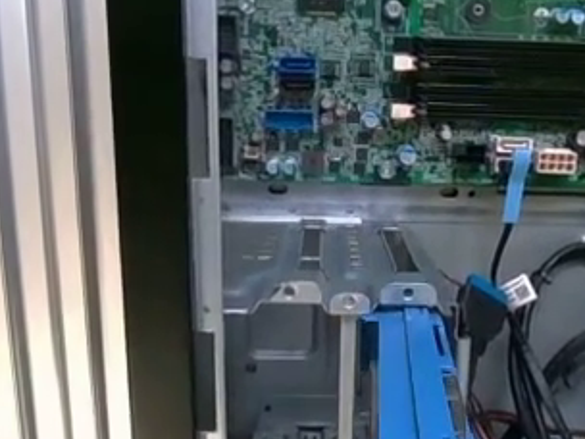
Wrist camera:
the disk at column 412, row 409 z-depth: 0.168 meters
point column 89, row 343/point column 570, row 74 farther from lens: point column 89, row 343
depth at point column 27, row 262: 0.398 meters
